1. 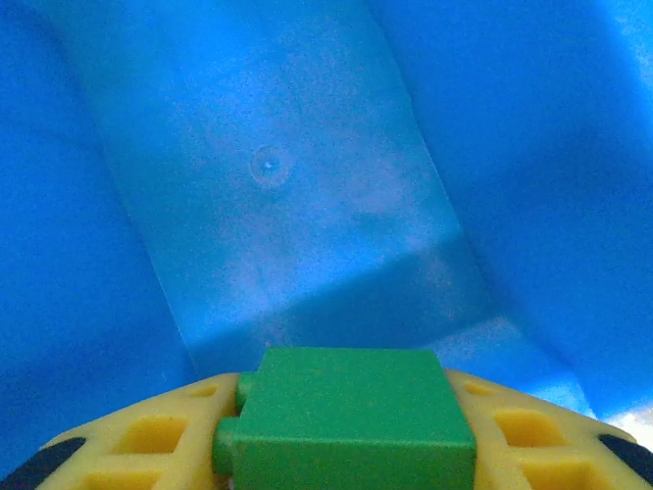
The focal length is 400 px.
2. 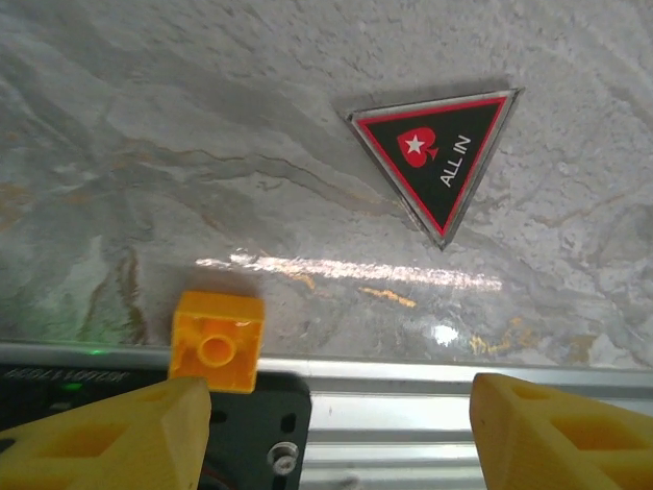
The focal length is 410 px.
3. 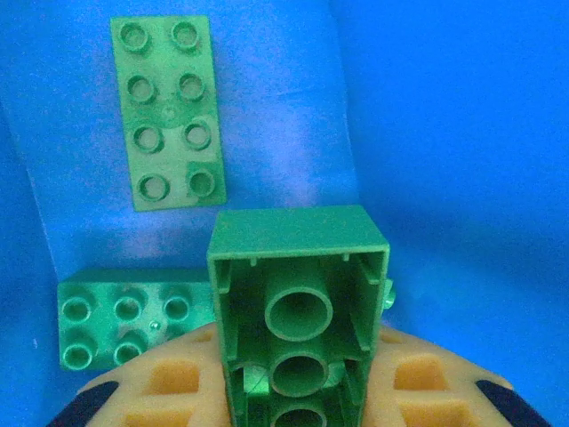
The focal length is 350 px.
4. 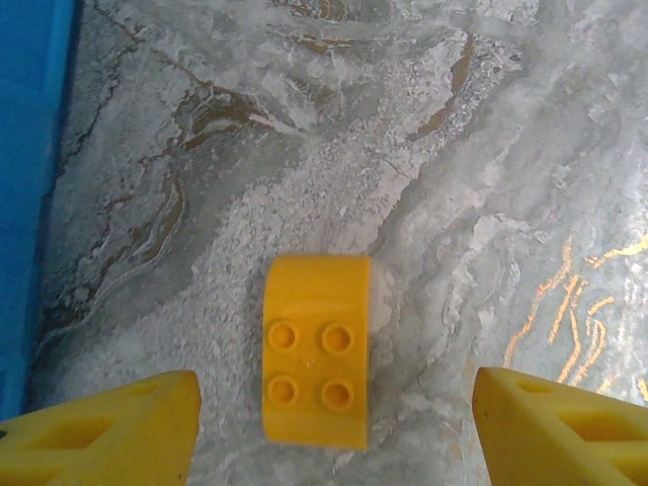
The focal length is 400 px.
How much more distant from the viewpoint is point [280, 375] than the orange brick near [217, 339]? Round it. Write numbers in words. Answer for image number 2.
Three centimetres
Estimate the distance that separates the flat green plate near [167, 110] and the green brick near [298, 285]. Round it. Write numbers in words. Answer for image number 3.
Eight centimetres
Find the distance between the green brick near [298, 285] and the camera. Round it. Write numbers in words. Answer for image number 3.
Seven centimetres
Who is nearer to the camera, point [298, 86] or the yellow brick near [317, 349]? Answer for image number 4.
The yellow brick near [317, 349]
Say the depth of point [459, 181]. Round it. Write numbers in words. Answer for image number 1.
Fifteen centimetres
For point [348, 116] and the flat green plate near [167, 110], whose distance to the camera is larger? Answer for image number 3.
Point [348, 116]
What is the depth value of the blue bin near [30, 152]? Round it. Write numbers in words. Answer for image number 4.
Twelve centimetres
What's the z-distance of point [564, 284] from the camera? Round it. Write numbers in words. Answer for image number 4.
Twelve centimetres
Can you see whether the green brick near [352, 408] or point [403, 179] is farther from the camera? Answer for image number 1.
Point [403, 179]
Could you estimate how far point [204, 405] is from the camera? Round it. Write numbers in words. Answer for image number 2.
Nine centimetres
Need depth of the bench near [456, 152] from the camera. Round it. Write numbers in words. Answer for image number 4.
Thirteen centimetres
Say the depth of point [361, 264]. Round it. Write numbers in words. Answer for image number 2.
Seventeen centimetres
